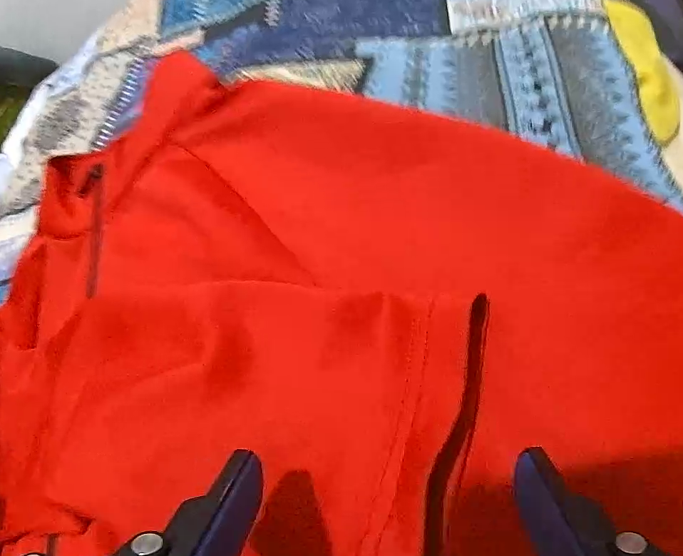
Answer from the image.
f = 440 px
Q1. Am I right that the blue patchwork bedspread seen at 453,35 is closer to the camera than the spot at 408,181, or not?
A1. no

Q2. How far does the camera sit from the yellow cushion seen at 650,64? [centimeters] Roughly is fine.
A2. 23 cm

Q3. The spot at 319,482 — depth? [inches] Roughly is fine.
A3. 5 in

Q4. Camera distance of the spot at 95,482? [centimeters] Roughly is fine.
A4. 18 cm

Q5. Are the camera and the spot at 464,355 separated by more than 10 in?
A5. no

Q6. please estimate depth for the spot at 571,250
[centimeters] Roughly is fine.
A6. 14 cm

